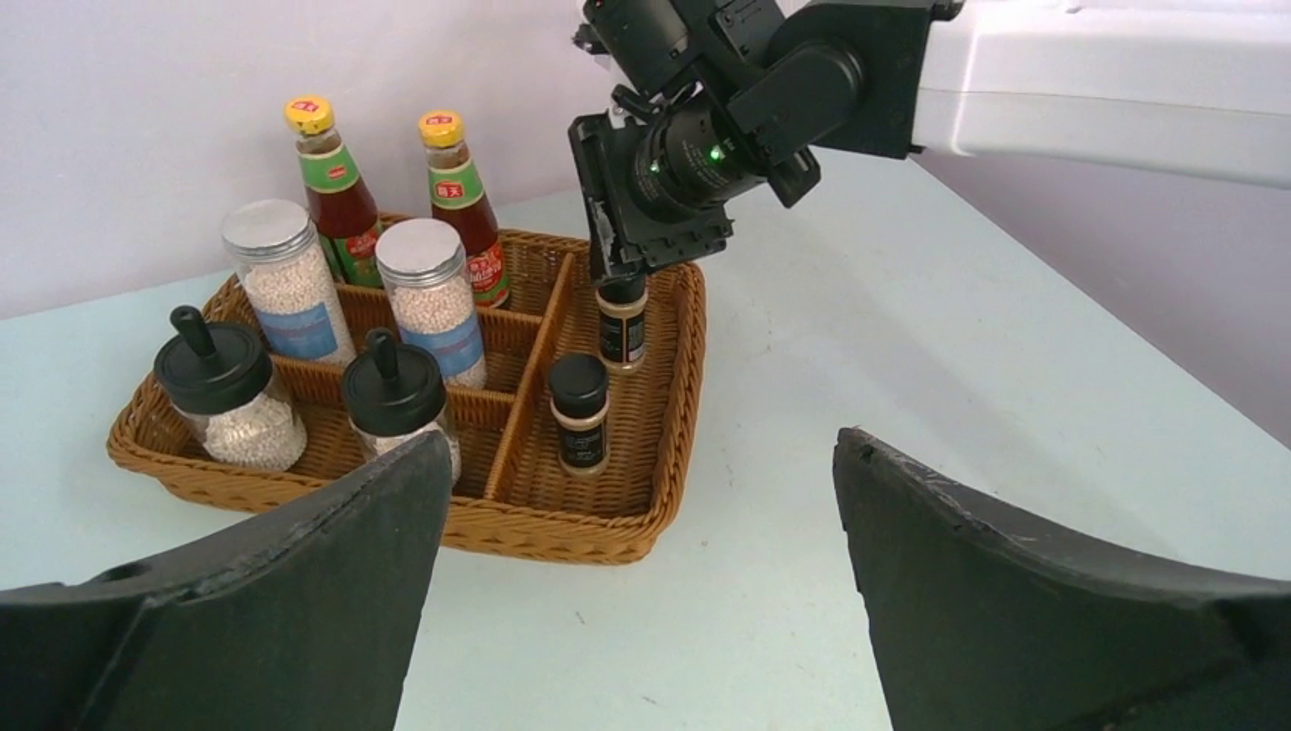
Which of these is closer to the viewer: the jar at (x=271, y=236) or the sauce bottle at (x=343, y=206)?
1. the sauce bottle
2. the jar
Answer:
2
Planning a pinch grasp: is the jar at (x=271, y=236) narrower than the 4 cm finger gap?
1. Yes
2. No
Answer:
2
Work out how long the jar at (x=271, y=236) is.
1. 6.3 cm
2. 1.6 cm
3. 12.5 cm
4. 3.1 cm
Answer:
3
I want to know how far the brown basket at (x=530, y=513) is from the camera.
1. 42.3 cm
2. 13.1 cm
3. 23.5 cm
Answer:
1
